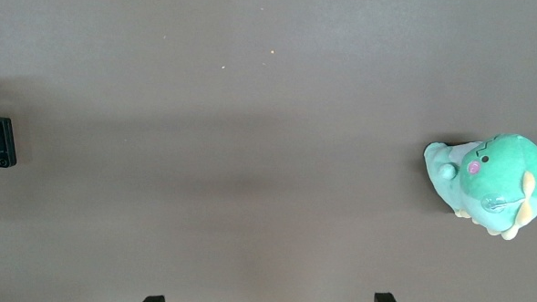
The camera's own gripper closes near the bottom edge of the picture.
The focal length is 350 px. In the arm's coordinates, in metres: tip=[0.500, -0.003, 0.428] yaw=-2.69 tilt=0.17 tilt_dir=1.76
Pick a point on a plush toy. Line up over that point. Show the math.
Plush toy: at (495, 182)
Where the gripper would land: (296, 134)
Error right in the picture ≈ 0.246 m
Error up in the picture ≈ -0.031 m
Picture right, in the arm's axes = (cos(yaw), sin(yaw)) = (cos(-2.69), sin(-2.69)) = (-0.900, -0.436)
Picture up, in the arm's axes = (-sin(yaw), cos(yaw)) = (0.436, -0.900)
Move = error right × picture right + error up × picture up = 0.246 × (-0.900, -0.436) + (-0.031) × (0.436, -0.900) = (-0.235, -0.079) m
Target = tip + move = (0.500, -0.003) + (-0.235, -0.079) = (0.265, -0.082) m
Distance to move = √((-0.235)² + (-0.079)²) = 0.248 m
Lined up before the move (within 0.02 m)? 0.248 ≥ 0.02, so no
